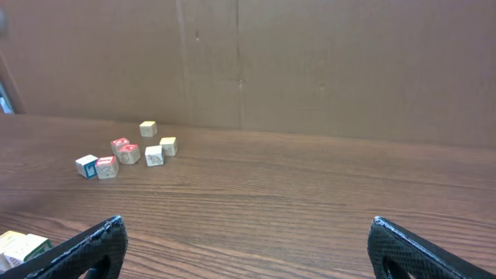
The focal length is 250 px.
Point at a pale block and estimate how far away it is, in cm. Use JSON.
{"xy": [85, 163], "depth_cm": 45.5}
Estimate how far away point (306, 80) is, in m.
0.56
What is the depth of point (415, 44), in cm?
48.4
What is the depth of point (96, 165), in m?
0.45
